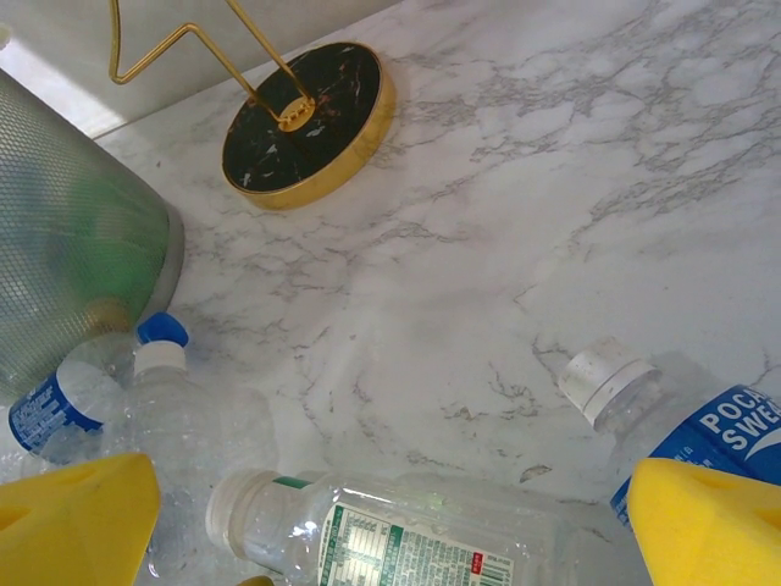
If a hook dragged the Pocari Sweat bottle located at x=723, y=430 horizontally until it reached the nearer side edge of the picture, would it move right or left?

right

Pushing the Pocari Sweat bottle located at x=723, y=430 rightward: does that bring it nearer the image centre?

no

If you crop this photo a little at a time from the bottom edge, which of the labelled bottle located at x=332, y=530 or the Pocari Sweat bottle located at x=723, y=430 gets cut off first?

the labelled bottle

